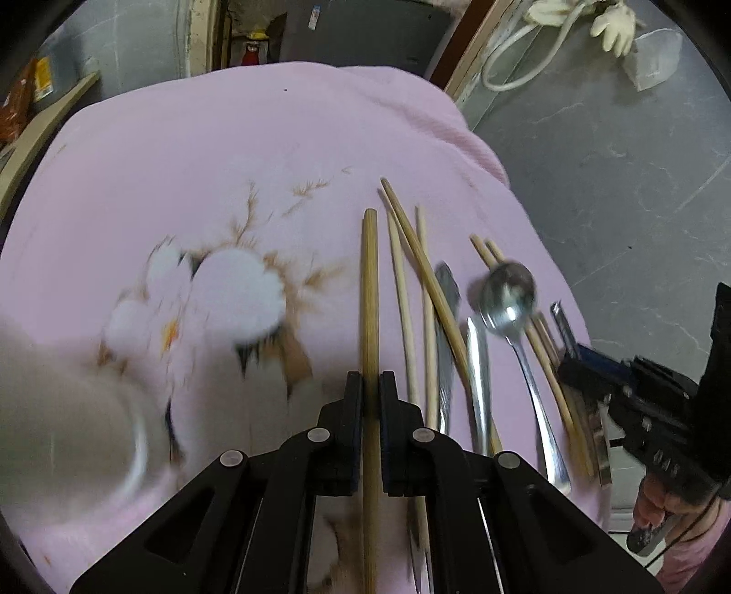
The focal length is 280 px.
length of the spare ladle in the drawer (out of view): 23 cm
Where along the depth axis is the pink cloth near x=229, y=151, counting from the camera? Round it. Reply in plain English.
=> That's 15 cm.
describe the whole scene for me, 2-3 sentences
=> A black gripper is positioned over a table covered with a pink floral cloth, with a wooden stick between its jaws. More wooden sticks and metal utensils, including a spoon, lie to the right, and a blurry white object is at the left edge. A hand and another black device show at the right, with a grey floor behind.
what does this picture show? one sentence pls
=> A black gripper with a wooden stick between its jaws, above a pink floral tablecloth with chopsticks and metal utensils on it.
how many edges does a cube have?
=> A cube has 12 edges.
Guess how far the spot at x=332, y=381 is from the lens. Round it. Reply in plain English.
=> About 12 cm.
how far away is the spot at x=289, y=266 from the spoon near x=510, y=290
Round it. Reply in plain English.
=> Around 12 cm.
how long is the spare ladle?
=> 23 cm
